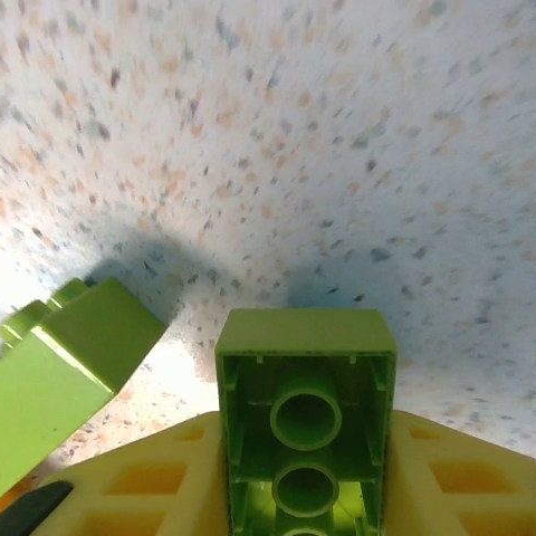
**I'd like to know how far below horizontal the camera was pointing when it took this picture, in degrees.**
75 deg.

